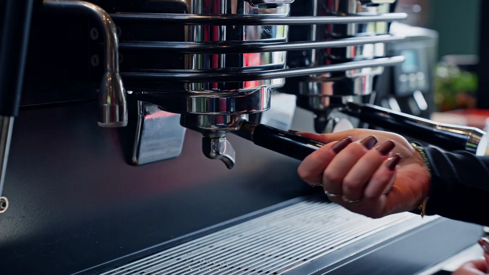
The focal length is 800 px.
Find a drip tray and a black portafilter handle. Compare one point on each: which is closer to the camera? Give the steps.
Drip tray: at (266, 242), depth ~ 92.5 cm
Black portafilter handle: at (278, 140), depth ~ 76.8 cm
Comparison: 76.8 < 92.5
Answer: black portafilter handle
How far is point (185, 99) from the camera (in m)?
0.770
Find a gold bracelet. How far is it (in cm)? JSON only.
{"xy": [427, 166], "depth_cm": 78.7}
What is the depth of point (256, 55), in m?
0.776
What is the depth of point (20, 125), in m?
0.782
